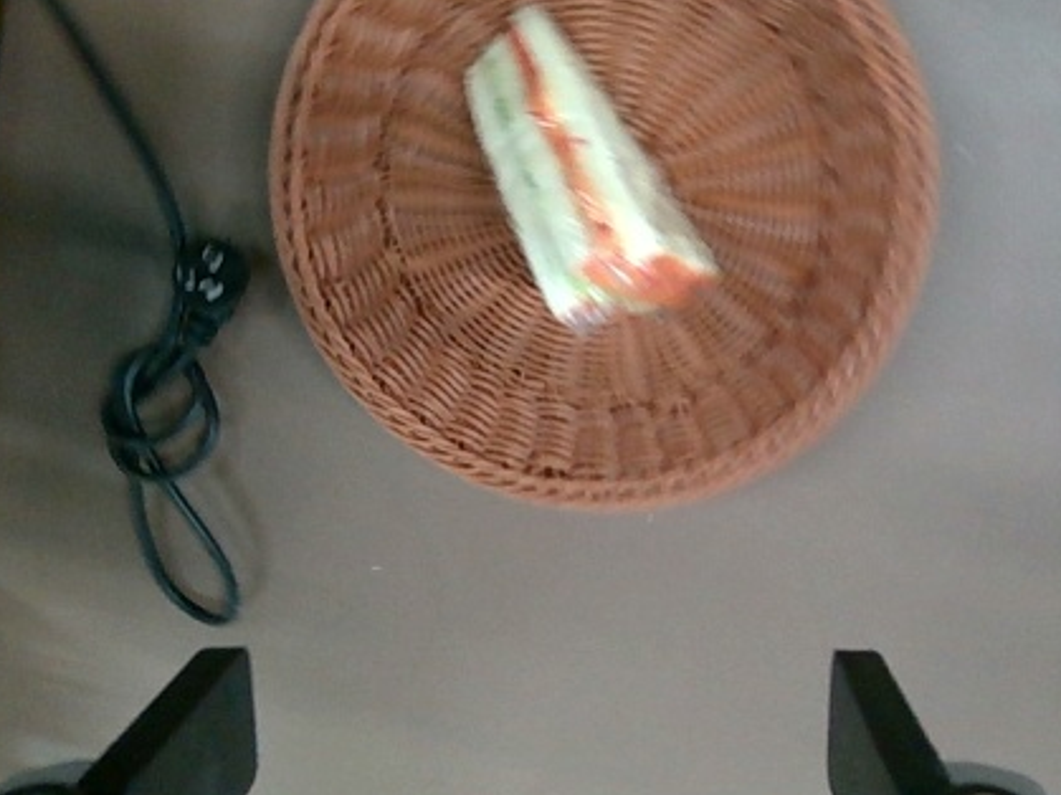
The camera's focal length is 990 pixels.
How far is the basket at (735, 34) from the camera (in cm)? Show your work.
Actual span ≈ 29.0 cm
Opposite edges: (272, 178), (935, 178)
Span in pixels = 935 - 272 = 663 px
Depth = focal length * actual span / span in pixels = 990 * 29.0 / 663 = 43.3 cm
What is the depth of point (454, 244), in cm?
48.3
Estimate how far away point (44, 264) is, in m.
0.510
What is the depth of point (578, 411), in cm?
50.2
